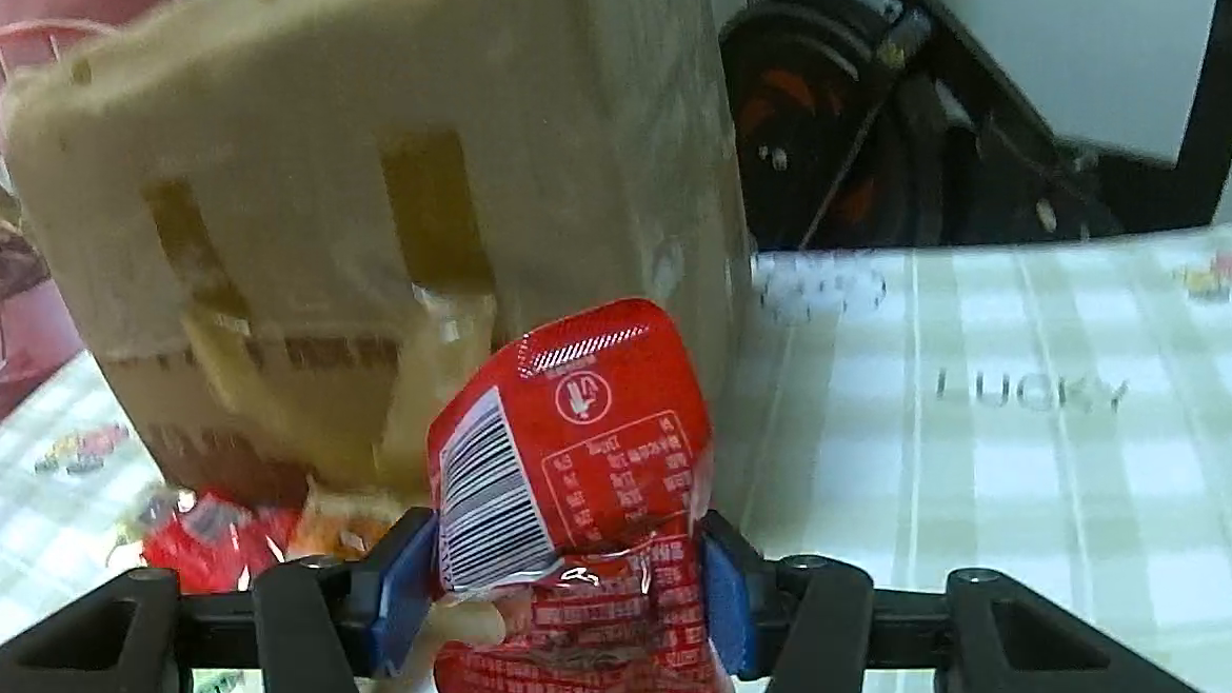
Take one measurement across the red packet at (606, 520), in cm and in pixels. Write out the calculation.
Real span ≈ 4.2 cm
Endpoints: (438, 535), (702, 513)
Span in the image = √((702 − 438)² + (535 − 513)²) = 265 px
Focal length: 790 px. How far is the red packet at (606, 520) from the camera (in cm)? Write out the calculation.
Distance from the camera = focal length × real span / span in the image = 790 × 4.2 / 265 = 12.5 cm
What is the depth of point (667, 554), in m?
0.11
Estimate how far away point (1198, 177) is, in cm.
57.6
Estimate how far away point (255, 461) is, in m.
0.34
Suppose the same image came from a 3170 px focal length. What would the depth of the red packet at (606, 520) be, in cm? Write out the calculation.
Distance from the camera = focal length × real span / span in the image = 3170 × 4.2 / 265 = 50.2 cm
